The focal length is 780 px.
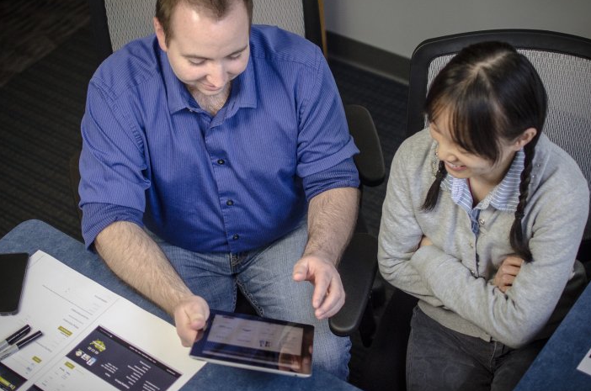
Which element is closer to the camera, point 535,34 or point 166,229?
point 535,34

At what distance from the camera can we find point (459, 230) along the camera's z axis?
156 cm

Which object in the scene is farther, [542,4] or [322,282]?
[542,4]

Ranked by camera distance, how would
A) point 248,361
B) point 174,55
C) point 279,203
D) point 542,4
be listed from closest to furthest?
point 248,361
point 174,55
point 279,203
point 542,4

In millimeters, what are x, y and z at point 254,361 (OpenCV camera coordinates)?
(-69, 281, 1313)

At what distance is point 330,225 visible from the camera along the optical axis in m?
1.71

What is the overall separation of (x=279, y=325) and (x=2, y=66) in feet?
8.05

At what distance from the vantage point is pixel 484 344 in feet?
5.22

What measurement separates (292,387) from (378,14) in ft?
6.57

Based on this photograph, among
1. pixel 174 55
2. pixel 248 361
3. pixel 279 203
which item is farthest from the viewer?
pixel 279 203

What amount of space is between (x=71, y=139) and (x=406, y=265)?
1.84 meters

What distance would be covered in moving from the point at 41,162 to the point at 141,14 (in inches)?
52.1

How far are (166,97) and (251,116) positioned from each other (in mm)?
191

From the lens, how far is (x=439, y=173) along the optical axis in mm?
1524

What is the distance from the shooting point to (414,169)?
1.56 m

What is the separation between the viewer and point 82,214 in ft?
5.79

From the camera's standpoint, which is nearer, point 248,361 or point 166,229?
point 248,361

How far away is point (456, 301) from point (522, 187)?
0.85 ft

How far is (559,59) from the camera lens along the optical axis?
5.16ft

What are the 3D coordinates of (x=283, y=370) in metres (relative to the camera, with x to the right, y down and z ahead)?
(-0.02, 0.29, 1.31)

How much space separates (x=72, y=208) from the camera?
9.15 feet

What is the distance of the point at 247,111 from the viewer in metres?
1.72

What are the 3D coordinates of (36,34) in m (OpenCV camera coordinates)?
(-1.17, -0.73, 3.48)
